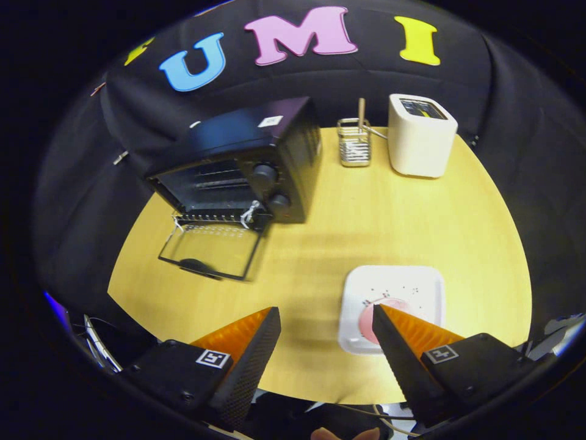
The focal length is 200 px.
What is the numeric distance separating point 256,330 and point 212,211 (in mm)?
355

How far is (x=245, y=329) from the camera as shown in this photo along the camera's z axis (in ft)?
0.355

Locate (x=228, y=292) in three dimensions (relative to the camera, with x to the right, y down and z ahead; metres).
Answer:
(-0.125, 0.150, 0.337)

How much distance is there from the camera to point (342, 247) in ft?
1.041

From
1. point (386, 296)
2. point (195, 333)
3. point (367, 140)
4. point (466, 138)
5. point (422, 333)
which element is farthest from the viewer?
point (466, 138)

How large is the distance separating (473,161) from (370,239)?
39.4 cm

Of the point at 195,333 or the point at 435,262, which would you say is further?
the point at 195,333

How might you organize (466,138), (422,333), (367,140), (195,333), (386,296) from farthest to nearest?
(466,138) > (367,140) > (195,333) > (386,296) > (422,333)

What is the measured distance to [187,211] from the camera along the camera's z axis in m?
0.462

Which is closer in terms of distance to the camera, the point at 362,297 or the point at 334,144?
the point at 362,297

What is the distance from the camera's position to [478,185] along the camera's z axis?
294mm

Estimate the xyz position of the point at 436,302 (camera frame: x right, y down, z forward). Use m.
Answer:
(0.199, 0.136, 0.206)

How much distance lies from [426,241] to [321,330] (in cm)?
23.4

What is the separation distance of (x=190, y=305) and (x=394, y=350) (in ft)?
1.322

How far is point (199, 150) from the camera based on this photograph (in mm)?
297

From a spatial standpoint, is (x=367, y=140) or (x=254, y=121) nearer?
(x=254, y=121)

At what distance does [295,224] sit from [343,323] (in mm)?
217

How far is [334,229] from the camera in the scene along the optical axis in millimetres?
343

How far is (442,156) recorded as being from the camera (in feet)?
0.960

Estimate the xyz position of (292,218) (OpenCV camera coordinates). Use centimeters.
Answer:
(-0.2, -0.3, 35.9)

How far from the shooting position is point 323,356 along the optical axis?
0.222 meters

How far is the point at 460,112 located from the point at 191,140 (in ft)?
3.091

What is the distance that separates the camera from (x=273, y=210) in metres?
0.325
